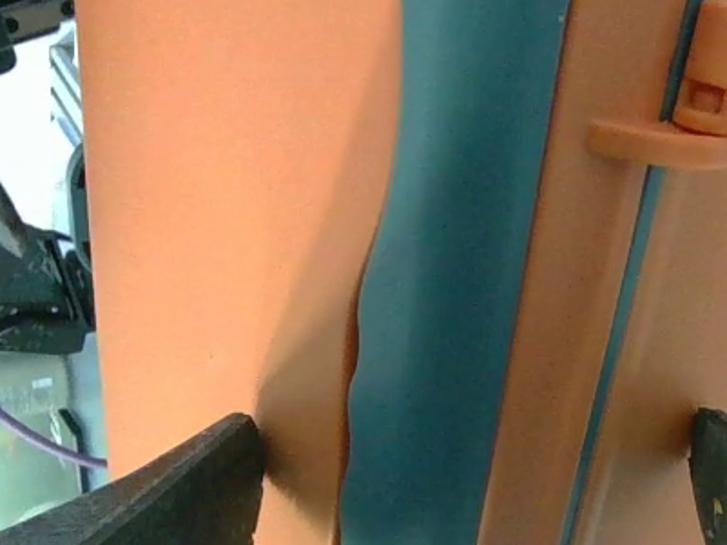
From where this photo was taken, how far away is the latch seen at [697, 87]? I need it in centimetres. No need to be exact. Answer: 10
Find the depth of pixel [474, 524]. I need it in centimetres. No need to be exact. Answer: 11
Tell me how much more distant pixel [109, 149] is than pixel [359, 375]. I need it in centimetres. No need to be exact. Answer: 8
